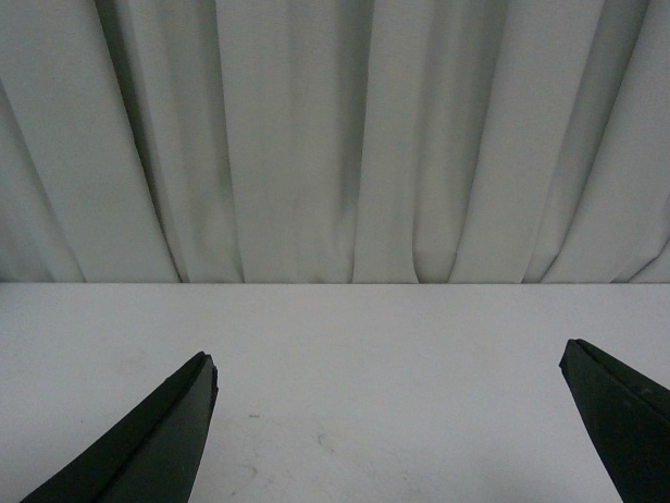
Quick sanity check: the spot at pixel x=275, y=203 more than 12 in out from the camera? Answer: yes
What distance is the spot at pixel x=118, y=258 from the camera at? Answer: 57 cm
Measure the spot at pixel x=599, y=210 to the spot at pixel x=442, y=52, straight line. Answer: 26 cm
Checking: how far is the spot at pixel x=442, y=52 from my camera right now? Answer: 41 cm
